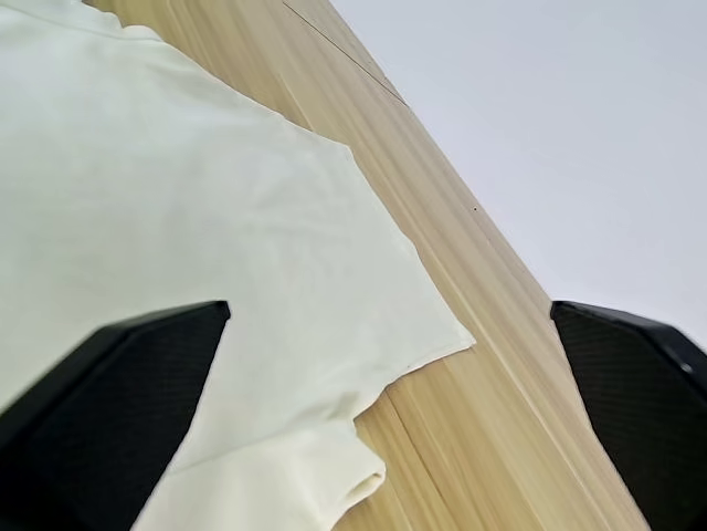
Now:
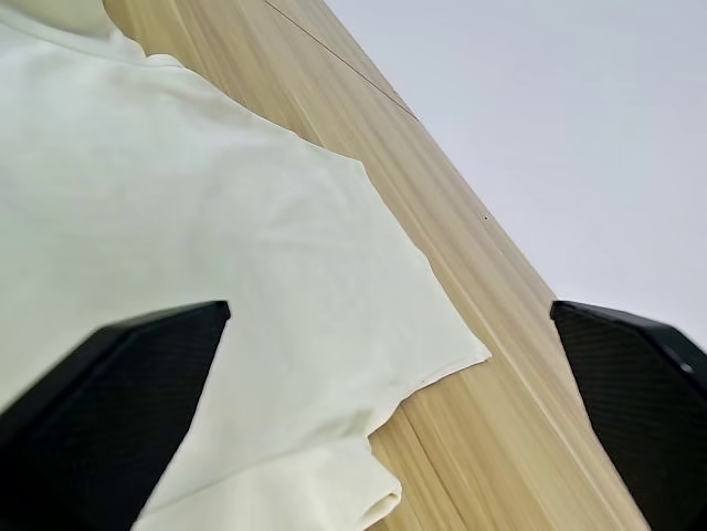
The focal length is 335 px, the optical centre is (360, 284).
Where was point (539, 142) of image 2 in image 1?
[529, 131]
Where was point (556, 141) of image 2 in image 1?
[545, 130]
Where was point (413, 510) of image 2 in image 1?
[394, 492]
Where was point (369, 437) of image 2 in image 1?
[354, 420]
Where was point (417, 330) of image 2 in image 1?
[402, 316]
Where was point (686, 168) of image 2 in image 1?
[672, 160]
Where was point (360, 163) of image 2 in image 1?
[348, 147]
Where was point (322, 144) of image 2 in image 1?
[309, 127]
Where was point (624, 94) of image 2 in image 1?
[614, 84]
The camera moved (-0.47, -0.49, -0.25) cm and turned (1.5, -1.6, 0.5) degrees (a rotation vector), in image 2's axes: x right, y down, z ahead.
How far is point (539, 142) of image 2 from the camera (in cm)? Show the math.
Same point in image 1: (529, 131)
Lens distortion: small
Corrected for the turn = (529, 131) rotated by (-1.5, 1.6, -0.5) degrees = (538, 138)
Disparity in y = 138 - 142 = -4 px, too small to triangulate
Depth ≈ 59.3 cm
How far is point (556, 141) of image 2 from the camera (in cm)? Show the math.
Same point in image 1: (545, 130)
Lens distortion: small
Corrected for the turn = (545, 130) rotated by (-1.5, 1.6, -0.5) degrees = (554, 137)
Disparity in y = 137 - 141 = -4 px, too small to triangulate
Depth ≈ 57.9 cm
